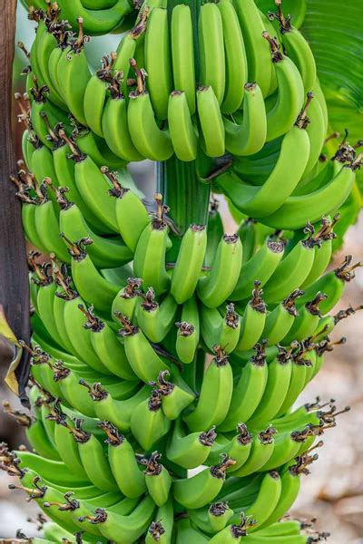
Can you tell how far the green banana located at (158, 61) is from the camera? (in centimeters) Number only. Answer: 141.8
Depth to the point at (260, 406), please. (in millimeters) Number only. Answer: 1492
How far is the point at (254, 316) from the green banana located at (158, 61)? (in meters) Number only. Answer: 0.346
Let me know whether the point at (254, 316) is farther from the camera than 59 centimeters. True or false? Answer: True
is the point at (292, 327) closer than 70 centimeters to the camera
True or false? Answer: False
